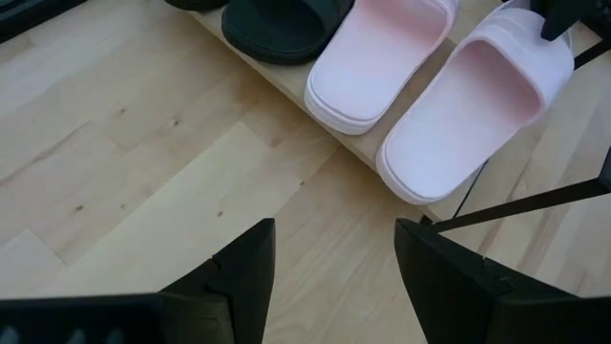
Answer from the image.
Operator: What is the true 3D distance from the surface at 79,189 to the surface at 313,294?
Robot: About 231 mm, straight-line.
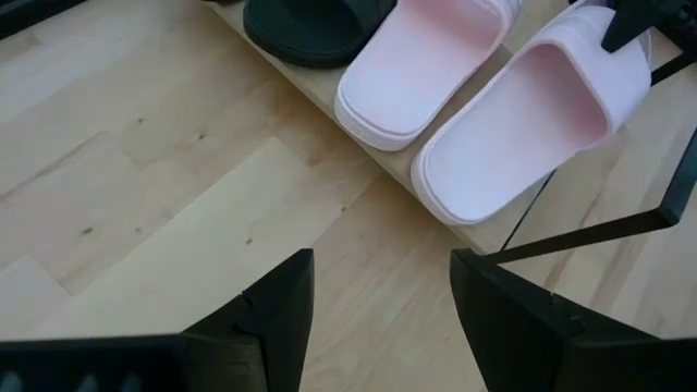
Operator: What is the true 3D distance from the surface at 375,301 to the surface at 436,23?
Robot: About 255 mm, straight-line.
